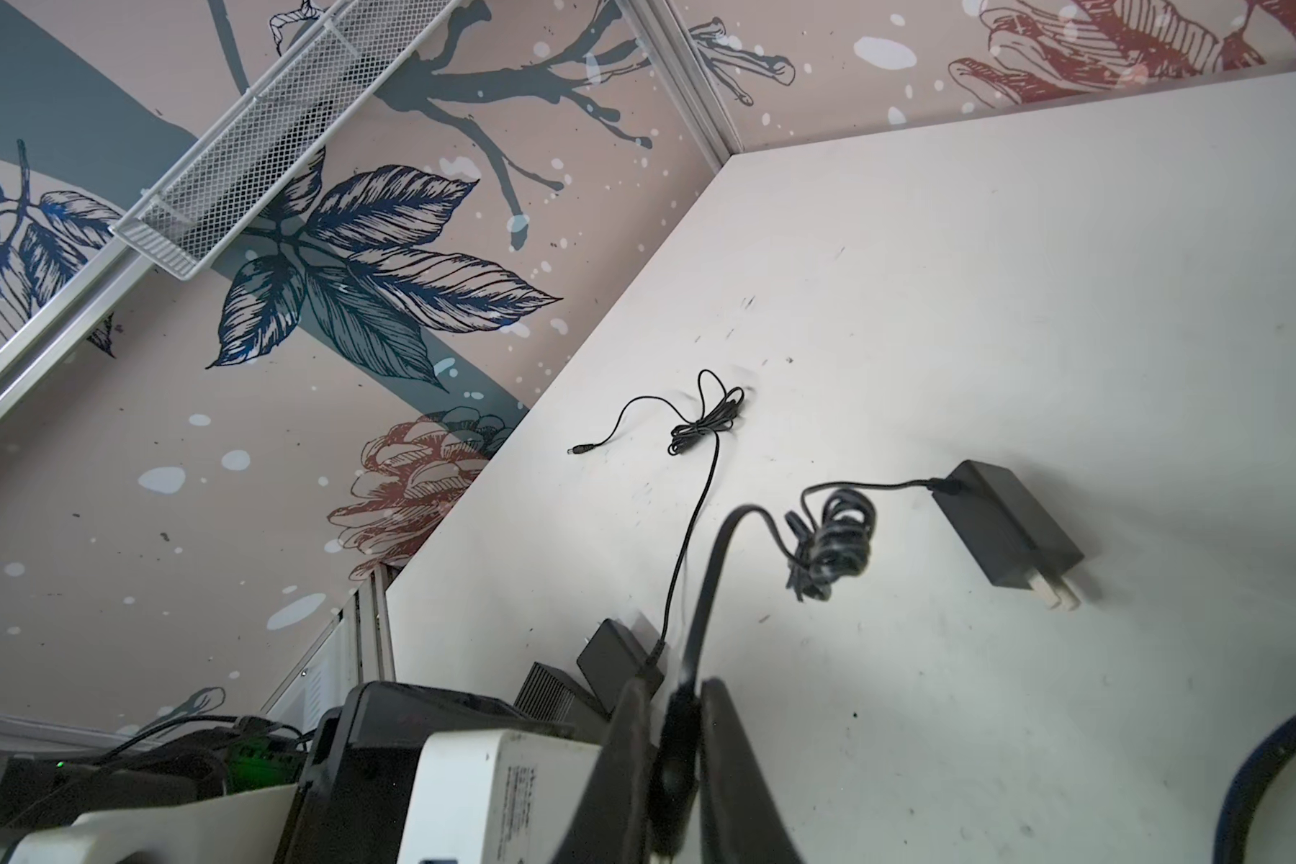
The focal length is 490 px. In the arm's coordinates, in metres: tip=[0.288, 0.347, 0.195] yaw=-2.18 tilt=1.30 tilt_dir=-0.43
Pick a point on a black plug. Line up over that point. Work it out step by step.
Black plug: pixel (675, 747)
Spot straight below the gripper: (902, 824)
Error right in the image ~ 0.006 m, after correcting for the viewing angle (in raw pixels, the point is left of the landing spot)
Error up in the image ~ -0.009 m, after correcting for the viewing angle (in raw pixels, the point is above the landing spot)
Image right, in the arm's axes = (cos(yaw), sin(yaw)) = (cos(-2.18), sin(-2.18)) = (-0.572, -0.820)
Image up, in the arm's axes = (-sin(yaw), cos(yaw)) = (0.820, -0.572)
Move = error right * image right + error up * image up = 0.006 * (-0.572, -0.820) + (-0.009) * (0.820, -0.572) = (-0.011, 0.000) m
Goal = tip + move = (0.288, 0.347) + (-0.011, 0.000) = (0.277, 0.347) m
Length of the move = sqrt((-0.011)**2 + 0.000**2) = 0.011 m
Already lined up (within 0.02 m)? 0.011 < 0.02, so yes
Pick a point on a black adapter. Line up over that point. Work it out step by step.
Black adapter: pixel (1009, 524)
Spot straight below the gripper: (902, 824)
Error right in the image ~ 0.085 m
Error up in the image ~ 0.090 m
Image right, in the arm's axes = (cos(yaw), sin(yaw)) = (cos(-2.18), sin(-2.18)) = (-0.572, -0.820)
Image up, in the arm's axes = (-sin(yaw), cos(yaw)) = (0.820, -0.572)
Move = error right * image right + error up * image up = 0.085 * (-0.572, -0.820) + 0.090 * (0.820, -0.572) = (0.025, -0.121) m
Goal = tip + move = (0.288, 0.347) + (0.025, -0.121) = (0.313, 0.226) m
Length of the move = sqrt(0.025**2 + (-0.121)**2) = 0.124 m
Already lined up (within 0.02 m)? 0.124 >= 0.02, so no
